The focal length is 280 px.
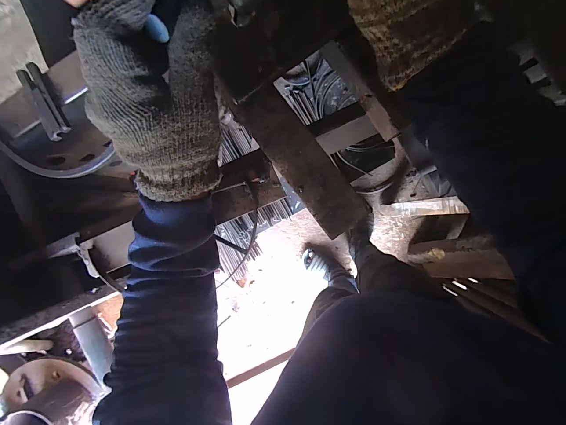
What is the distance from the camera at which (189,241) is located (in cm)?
23.9

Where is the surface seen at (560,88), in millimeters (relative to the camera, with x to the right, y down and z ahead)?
(278, -124, 300)

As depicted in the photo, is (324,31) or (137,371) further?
(324,31)

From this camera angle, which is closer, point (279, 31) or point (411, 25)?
point (411, 25)

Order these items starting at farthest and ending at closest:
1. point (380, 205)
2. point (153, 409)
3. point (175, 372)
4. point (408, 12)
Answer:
point (380, 205) → point (175, 372) → point (153, 409) → point (408, 12)

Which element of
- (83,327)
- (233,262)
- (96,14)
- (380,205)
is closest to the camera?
(96,14)

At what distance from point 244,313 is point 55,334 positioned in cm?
83.6

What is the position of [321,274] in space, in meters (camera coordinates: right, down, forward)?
(0.168, 0.275, 1.229)

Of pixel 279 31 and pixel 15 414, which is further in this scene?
pixel 15 414

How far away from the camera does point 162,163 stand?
202mm

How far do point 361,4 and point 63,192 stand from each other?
2.311 feet

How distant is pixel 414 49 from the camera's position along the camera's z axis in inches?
7.91

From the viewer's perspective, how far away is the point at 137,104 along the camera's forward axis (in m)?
0.175

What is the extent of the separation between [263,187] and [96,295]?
0.296 meters

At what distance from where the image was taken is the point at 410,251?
124.6 centimetres

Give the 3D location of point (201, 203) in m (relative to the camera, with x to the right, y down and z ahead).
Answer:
(-0.071, -0.007, 0.241)

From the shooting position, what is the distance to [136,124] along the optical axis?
7.07 inches

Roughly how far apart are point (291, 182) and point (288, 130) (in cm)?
5.3

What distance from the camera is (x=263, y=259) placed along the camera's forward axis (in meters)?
1.321

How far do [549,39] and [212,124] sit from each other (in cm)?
35.0

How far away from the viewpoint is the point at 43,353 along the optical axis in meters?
0.563

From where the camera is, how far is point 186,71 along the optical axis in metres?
0.186

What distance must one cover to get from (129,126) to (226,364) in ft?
4.637
